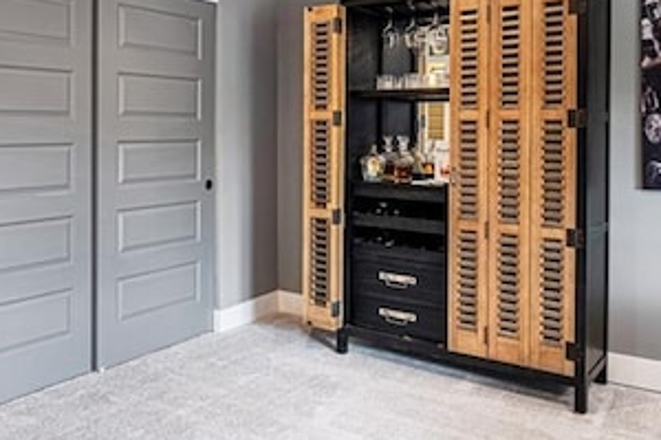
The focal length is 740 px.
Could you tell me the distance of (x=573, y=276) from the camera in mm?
3520

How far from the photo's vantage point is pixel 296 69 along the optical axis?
4.80 m

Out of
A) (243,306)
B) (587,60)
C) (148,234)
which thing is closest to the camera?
(587,60)

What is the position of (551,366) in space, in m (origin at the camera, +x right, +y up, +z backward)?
(0.99, -0.64, -3.62)

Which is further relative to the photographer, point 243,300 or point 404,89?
point 243,300

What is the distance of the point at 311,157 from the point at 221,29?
0.98 m

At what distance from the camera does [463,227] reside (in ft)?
12.4

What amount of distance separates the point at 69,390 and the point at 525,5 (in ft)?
9.17

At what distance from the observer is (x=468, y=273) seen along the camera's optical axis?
3791 millimetres

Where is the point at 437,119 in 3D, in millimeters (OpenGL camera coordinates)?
(612, 595, -4365)

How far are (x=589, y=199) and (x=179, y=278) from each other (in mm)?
2199

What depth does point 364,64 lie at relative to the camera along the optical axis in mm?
4261

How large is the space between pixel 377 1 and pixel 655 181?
1.62 m

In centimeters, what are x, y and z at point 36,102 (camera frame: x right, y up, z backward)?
(-137, 54, -326)

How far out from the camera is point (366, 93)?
4.12 meters

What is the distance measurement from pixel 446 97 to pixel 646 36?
101 centimetres

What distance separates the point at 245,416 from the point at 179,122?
170 centimetres

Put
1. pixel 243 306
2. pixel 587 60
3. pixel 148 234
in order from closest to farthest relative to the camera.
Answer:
pixel 587 60 < pixel 148 234 < pixel 243 306

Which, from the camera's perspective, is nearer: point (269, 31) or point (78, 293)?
point (78, 293)

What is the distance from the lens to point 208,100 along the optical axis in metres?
4.31

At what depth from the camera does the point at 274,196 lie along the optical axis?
16.3 ft

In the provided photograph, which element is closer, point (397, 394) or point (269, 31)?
point (397, 394)

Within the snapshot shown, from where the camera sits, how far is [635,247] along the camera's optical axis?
3835 mm
